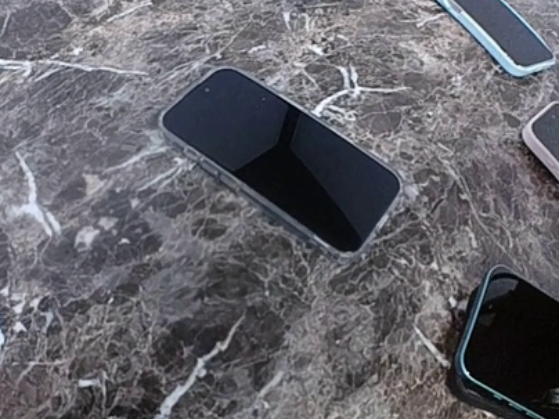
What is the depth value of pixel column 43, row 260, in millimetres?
240
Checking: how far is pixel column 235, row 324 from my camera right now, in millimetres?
241
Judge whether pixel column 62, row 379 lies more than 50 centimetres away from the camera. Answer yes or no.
no
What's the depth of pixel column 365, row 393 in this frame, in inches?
9.1
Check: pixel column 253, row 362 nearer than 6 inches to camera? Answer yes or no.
no
